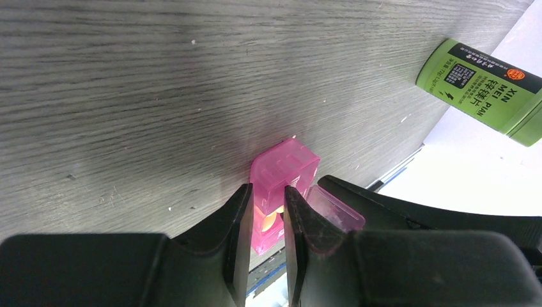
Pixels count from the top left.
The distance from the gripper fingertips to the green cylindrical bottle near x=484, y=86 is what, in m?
0.203 m

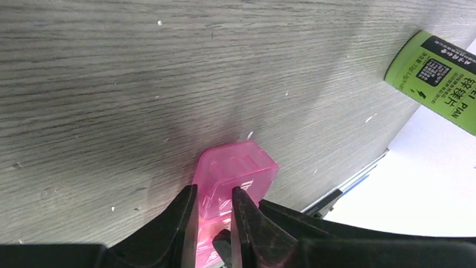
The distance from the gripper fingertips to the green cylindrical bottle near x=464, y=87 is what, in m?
0.209 m

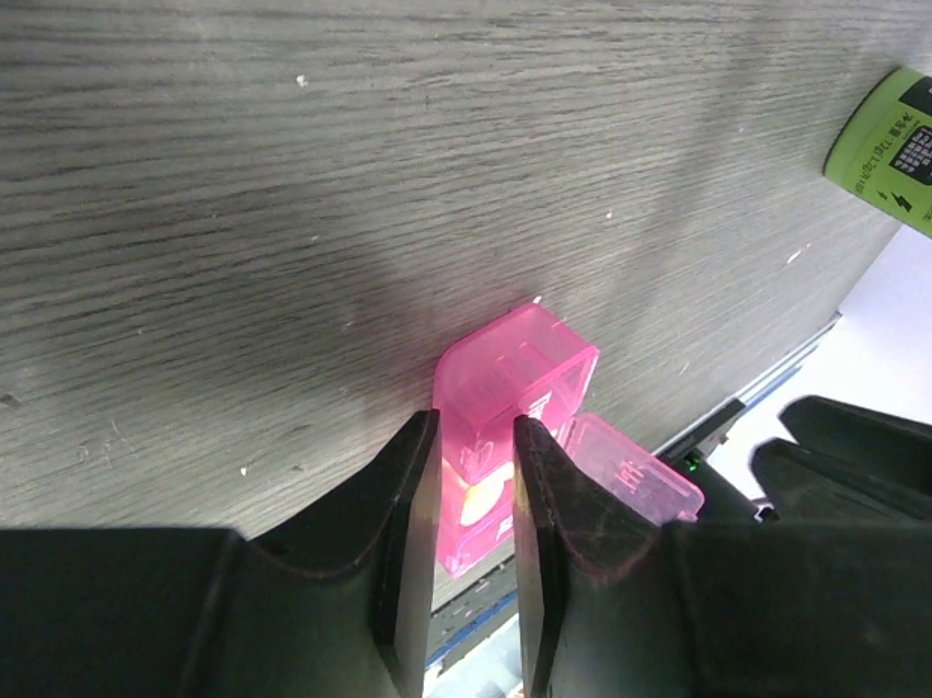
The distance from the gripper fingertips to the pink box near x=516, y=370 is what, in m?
0.017 m

